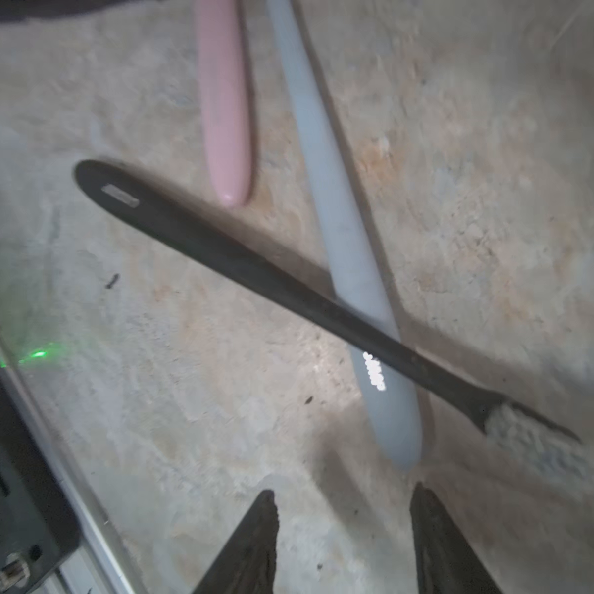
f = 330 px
<question>If we only count the gripper's forward direction, how far is the pink toothbrush from the fingertips? No need to be exact.</question>
<answer>6 centimetres</answer>
<question>What's the vertical misalignment between the gripper heading and the pink toothbrush, seen in the wrist cam? No need to be exact.</question>
<answer>up 10 centimetres</answer>
<question>Estimate how far the pink toothbrush sits to the left or right of the gripper tips. No need to be exact.</question>
<answer>left 4 centimetres</answer>
